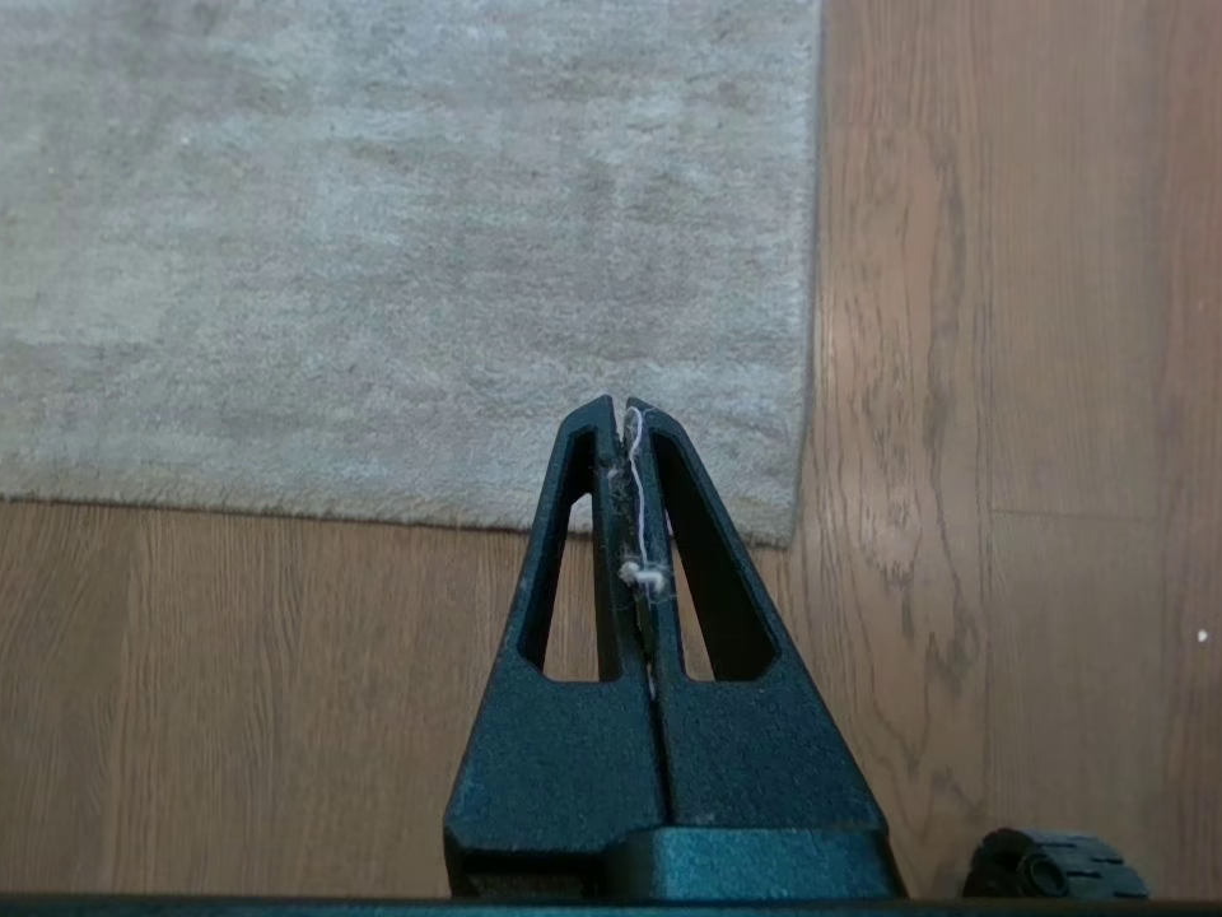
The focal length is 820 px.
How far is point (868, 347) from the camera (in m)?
0.630
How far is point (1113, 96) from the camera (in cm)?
65.3
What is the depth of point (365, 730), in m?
0.599
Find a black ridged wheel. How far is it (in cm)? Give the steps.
Location: (1031, 864)
Edges: (972, 863), (1128, 866)
Apparent span = √((1128 − 972)² + (866 − 863)²) = 156 px
Physical span ≈ 9.7 cm
Distance = focal length × physical span / apparent span = 820 × 9.7 / 156 = 51.0 cm
